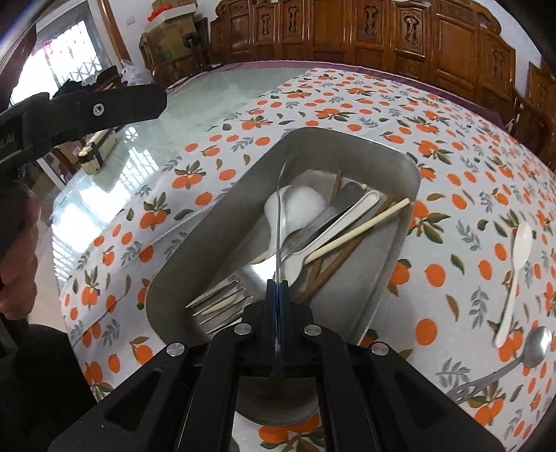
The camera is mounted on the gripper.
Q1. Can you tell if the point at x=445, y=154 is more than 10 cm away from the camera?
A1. Yes

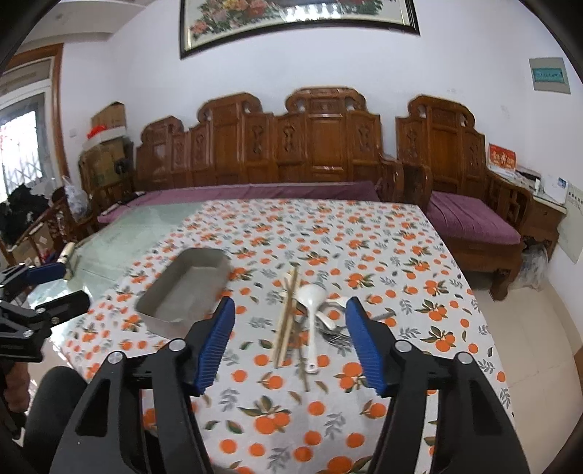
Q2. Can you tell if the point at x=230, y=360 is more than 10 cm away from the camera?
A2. Yes

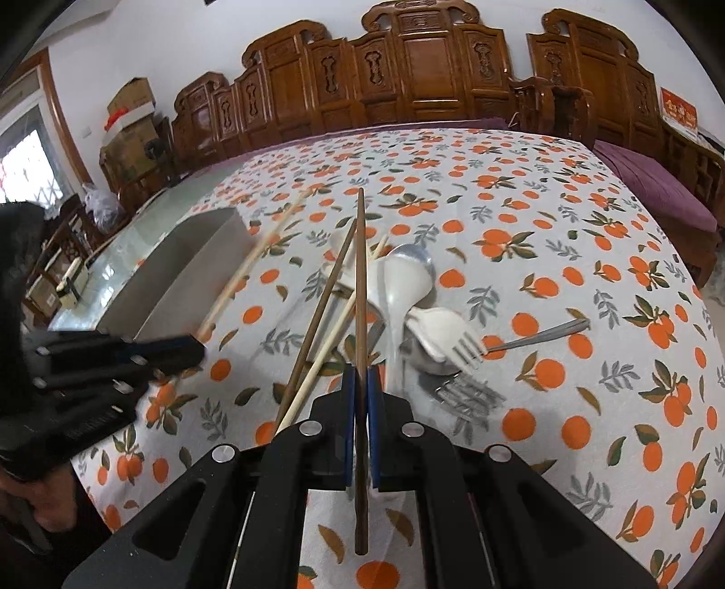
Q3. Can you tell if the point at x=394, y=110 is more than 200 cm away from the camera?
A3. No

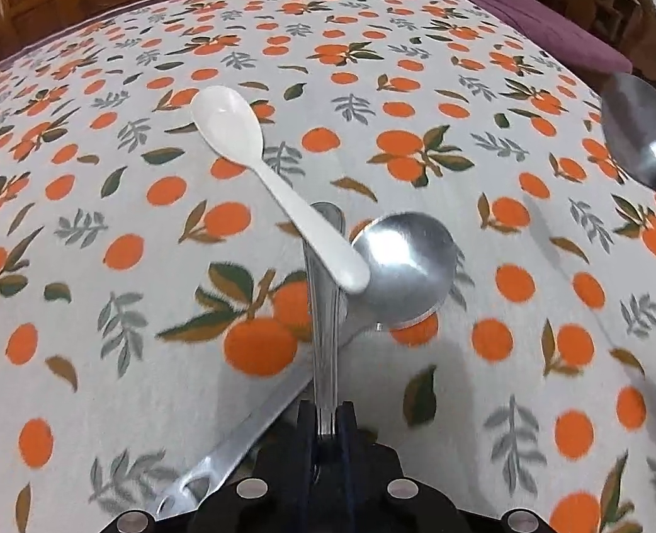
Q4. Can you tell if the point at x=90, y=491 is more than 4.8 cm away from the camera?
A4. Yes

